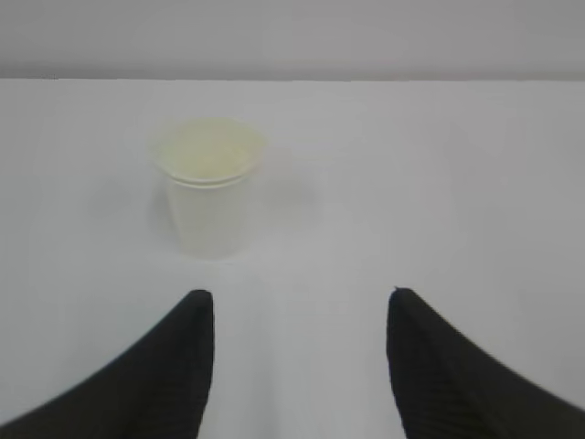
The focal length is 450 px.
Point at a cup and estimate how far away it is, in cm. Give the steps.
Location: (207, 157)
Edge pixels: (187, 253), (215, 117)
Size in the image = √((215 - 187)² + (253 - 117)²) = 139 px
Real size ≈ 10.0 cm
Depth = focal length × real size / size in the image = 450 × 10.0 / 139 = 32.4 cm
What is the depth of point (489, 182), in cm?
41.6
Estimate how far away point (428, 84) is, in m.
0.545
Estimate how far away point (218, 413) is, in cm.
24.9
